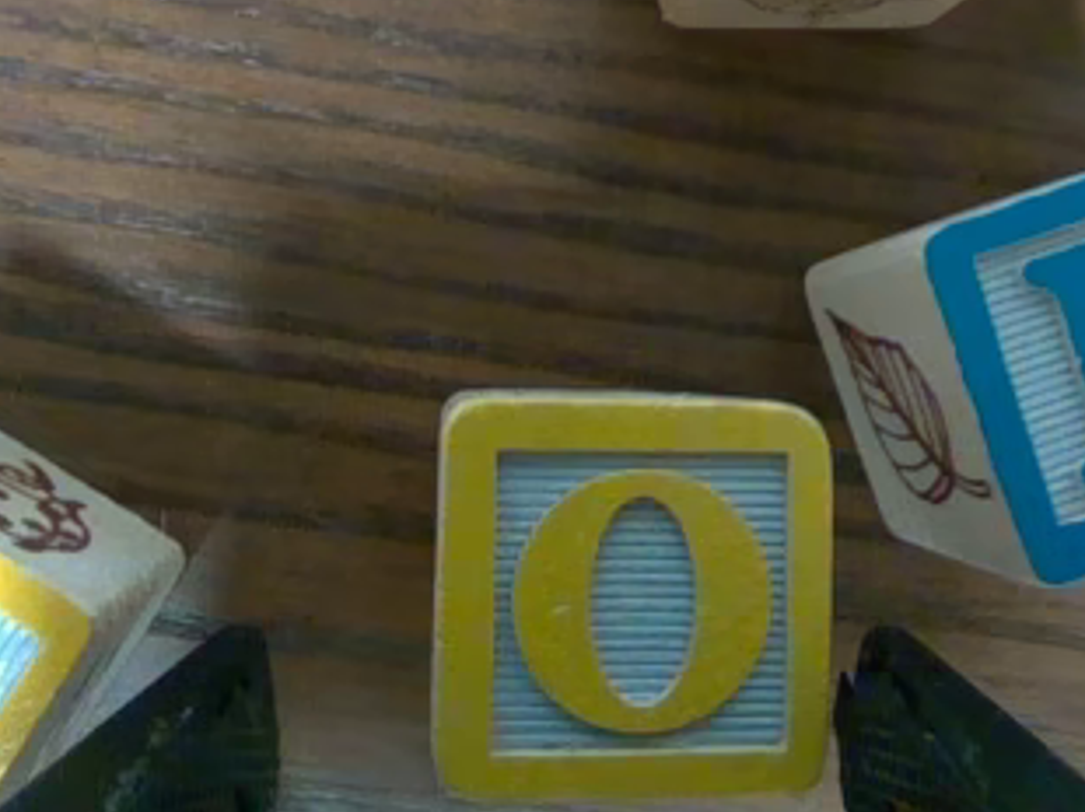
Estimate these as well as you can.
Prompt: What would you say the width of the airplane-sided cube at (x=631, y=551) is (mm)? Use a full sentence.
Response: The airplane-sided cube at (x=631, y=551) is approximately 29 mm in width.

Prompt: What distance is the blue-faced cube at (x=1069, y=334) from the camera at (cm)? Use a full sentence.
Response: The distance between the lens and the blue-faced cube at (x=1069, y=334) is 9.0 cm.

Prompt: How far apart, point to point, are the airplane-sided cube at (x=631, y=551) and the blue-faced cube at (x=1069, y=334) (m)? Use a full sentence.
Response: Measured point to point, the airplane-sided cube at (x=631, y=551) and the blue-faced cube at (x=1069, y=334) are 0.039 m apart.

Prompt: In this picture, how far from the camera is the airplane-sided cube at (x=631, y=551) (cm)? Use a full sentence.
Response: Seen from the camera, the airplane-sided cube at (x=631, y=551) lies at a depth of 8.5 cm.

